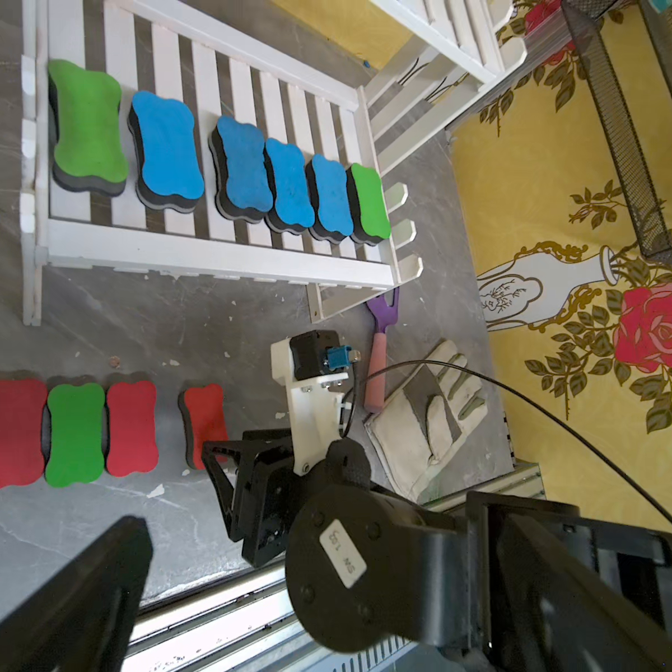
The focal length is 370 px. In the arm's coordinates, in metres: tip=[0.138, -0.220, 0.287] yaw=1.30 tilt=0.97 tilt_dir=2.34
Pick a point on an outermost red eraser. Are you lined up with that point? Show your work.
Outermost red eraser: pixel (132, 397)
Where the gripper would land if lowered vertically: (117, 484)
Offset right in the picture ≈ -0.001 m
Offset up in the picture ≈ 0.065 m
Picture right, in the arm's axes = (cos(yaw), sin(yaw)) = (cos(1.30), sin(1.30)) = (0.267, 0.964)
Picture up, in the arm's axes = (-sin(yaw), cos(yaw)) = (-0.964, 0.267)
Move = offset right · picture right + offset up · picture up = -0.001 · (0.267, 0.964) + 0.065 · (-0.964, 0.267) = (-0.063, 0.016) m
Goal = tip + move = (0.138, -0.220) + (-0.063, 0.016) = (0.075, -0.204) m
Length of the move = √((-0.063)² + 0.016²) = 0.065 m
Lined up (within 0.02 m)? 0.065 ≥ 0.02, so no
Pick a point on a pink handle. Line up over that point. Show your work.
Pink handle: pixel (378, 358)
Where the gripper would land if lowered vertically: (117, 484)
Offset right in the picture ≈ 0.297 m
Offset up in the picture ≈ 0.141 m
Picture right, in the arm's axes = (cos(yaw), sin(yaw)) = (cos(1.30), sin(1.30)) = (0.267, 0.964)
Picture up, in the arm's axes = (-sin(yaw), cos(yaw)) = (-0.964, 0.267)
Move = offset right · picture right + offset up · picture up = 0.297 · (0.267, 0.964) + 0.141 · (-0.964, 0.267) = (-0.057, 0.324) m
Goal = tip + move = (0.138, -0.220) + (-0.057, 0.324) = (0.081, 0.104) m
Length of the move = √((-0.057)² + 0.324²) = 0.329 m
Already lined up (within 0.02 m)? 0.329 ≥ 0.02, so no
